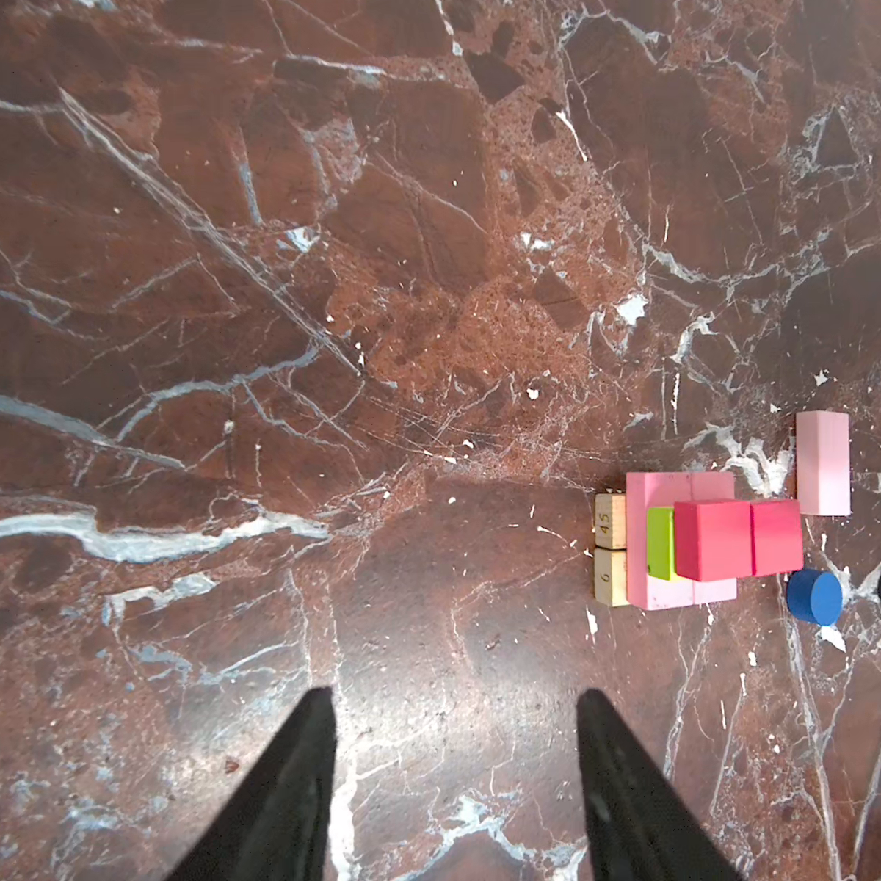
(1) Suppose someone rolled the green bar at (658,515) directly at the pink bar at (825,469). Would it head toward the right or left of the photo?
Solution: right
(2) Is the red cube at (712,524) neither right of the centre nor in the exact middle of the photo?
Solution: no
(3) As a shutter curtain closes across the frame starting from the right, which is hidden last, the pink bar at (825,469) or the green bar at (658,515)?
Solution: the green bar
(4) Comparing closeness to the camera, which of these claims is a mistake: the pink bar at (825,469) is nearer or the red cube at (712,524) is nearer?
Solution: the pink bar is nearer
